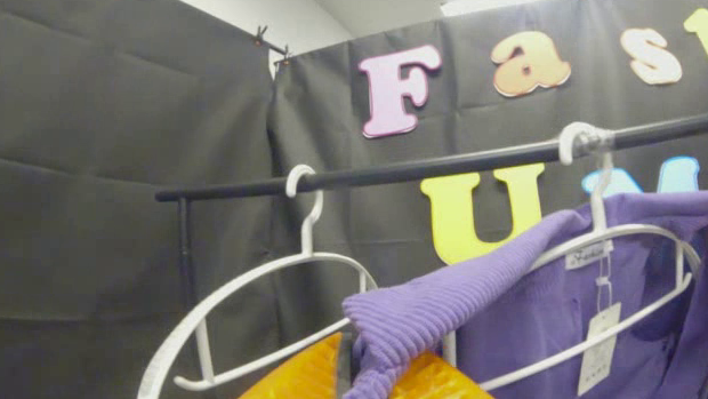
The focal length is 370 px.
camera range to point x=600, y=274:
244 mm
depth reading for point x=290, y=143:
1256 mm
point x=136, y=88 depth value:
890 mm
distance from point x=97, y=370 to point x=134, y=372:
112 mm
point x=265, y=174 observed depth:
1292 mm
